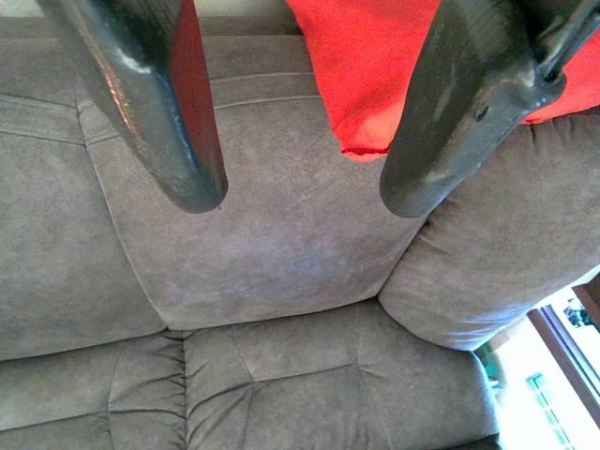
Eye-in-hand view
Query: Check whether the distance from the camera to the spot at column 38, row 179 is below 0.32 m.
Result: nope
Query: Check whether the distance from the camera to the spot at column 279, row 48 is below 0.37 m.
Result: nope
Query: Check whether the distance from the camera to the spot at column 153, row 395 is below 2 m.
Result: yep
Query: Check whether the distance from the camera to the spot at column 255, row 160 is below 0.3 m.
Result: nope
